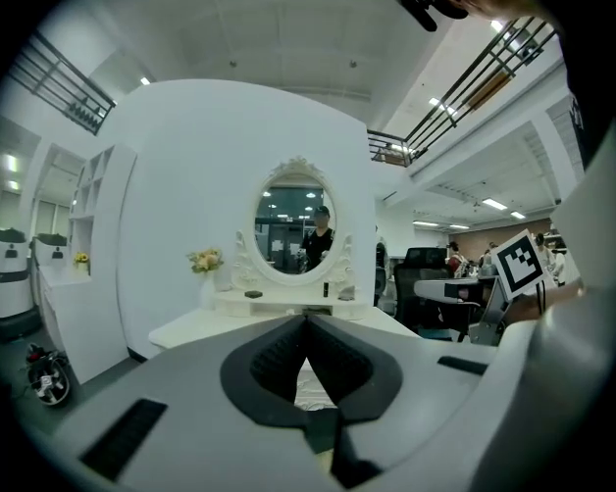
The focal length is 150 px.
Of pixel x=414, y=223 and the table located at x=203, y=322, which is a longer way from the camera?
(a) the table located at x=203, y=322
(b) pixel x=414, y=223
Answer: (b) pixel x=414, y=223
